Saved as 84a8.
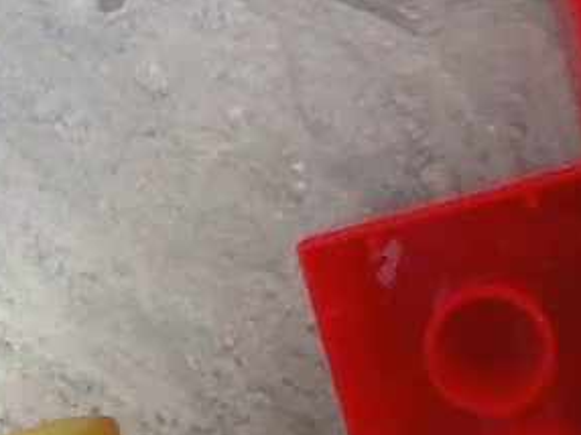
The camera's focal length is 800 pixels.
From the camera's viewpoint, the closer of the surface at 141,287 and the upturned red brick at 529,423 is the upturned red brick at 529,423.
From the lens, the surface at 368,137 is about 10.1 cm away.
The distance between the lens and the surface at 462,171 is 9.9 cm.
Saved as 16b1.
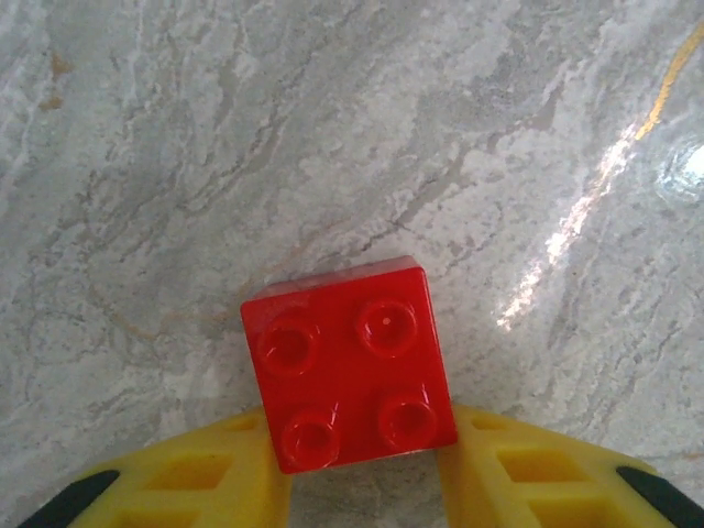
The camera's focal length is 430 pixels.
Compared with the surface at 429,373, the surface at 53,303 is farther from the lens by 2.0 cm.
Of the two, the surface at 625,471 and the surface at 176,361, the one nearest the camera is the surface at 625,471.
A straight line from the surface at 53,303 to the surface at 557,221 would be 10.8 cm long.
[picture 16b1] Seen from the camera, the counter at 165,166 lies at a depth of 8.9 cm.
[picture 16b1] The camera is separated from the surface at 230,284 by 9.1 cm.
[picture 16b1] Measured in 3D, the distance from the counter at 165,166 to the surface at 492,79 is 6.8 cm.
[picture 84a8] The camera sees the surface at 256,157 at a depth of 10.5 cm.
